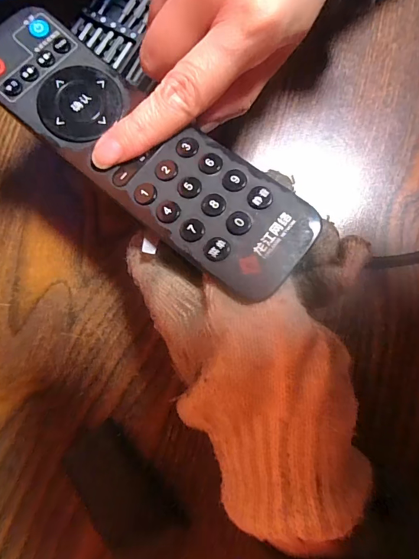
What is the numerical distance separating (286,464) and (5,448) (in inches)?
6.23

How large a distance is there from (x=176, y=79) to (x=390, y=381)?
0.610 feet

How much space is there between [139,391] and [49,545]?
0.282 ft

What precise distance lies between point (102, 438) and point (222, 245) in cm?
13.4

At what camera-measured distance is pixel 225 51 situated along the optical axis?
0.136 meters

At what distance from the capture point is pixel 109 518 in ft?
0.645

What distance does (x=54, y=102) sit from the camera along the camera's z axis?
154mm

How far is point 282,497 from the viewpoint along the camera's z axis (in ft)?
0.418

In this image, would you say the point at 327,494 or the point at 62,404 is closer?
the point at 327,494

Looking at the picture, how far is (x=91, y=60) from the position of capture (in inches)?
6.34

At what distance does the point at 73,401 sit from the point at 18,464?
4.2 cm

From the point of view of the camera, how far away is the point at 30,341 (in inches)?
8.44

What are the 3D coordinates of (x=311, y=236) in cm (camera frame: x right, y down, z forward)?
(3.7, -1.6, 14.1)

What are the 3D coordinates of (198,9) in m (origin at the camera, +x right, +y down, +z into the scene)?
(-0.004, -0.098, 0.136)

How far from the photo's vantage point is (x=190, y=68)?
139 mm

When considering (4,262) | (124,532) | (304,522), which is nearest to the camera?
(304,522)

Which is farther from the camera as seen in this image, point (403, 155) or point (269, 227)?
point (403, 155)

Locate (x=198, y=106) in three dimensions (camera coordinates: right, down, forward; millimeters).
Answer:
(-4, -67, 146)

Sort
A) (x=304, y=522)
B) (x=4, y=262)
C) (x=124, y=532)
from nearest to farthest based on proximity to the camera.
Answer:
(x=304, y=522) < (x=124, y=532) < (x=4, y=262)

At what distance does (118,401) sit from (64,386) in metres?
0.031

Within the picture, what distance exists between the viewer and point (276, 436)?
0.421 ft

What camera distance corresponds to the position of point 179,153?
0.152 metres
